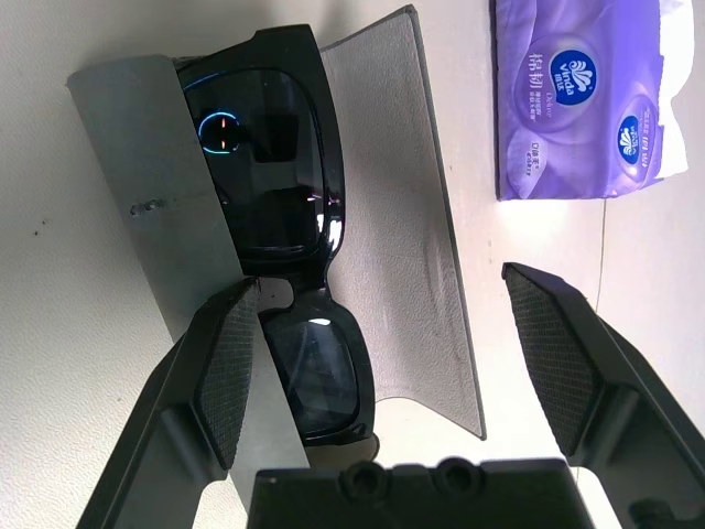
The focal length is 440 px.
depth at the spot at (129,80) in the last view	10.6 cm
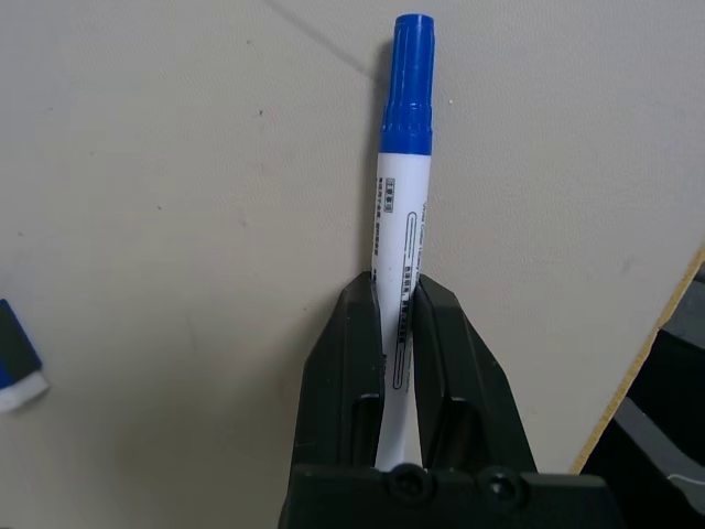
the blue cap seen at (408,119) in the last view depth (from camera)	10.2 cm
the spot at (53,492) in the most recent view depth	14.4 cm
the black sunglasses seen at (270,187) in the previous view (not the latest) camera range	12.7 cm
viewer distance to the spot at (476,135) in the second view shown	12.4 cm
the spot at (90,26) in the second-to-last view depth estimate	12.2 cm
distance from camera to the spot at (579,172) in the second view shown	12.7 cm
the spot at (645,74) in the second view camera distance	12.2 cm
